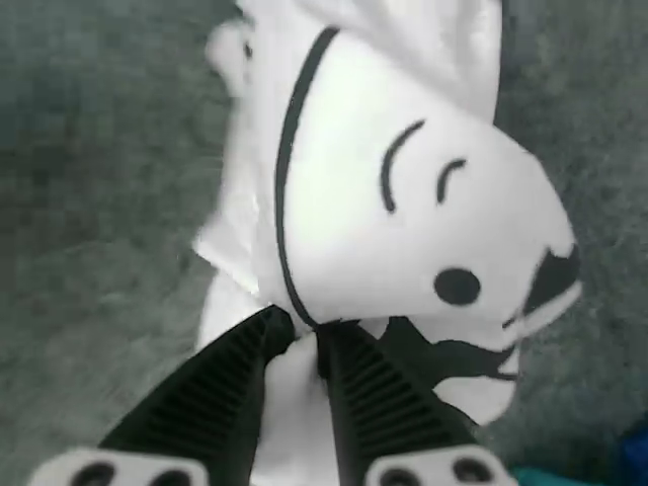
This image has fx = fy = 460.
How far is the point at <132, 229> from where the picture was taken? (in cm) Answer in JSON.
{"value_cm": 17.4}

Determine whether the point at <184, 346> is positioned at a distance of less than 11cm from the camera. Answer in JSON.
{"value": false}

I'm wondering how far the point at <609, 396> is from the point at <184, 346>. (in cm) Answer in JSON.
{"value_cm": 18.7}

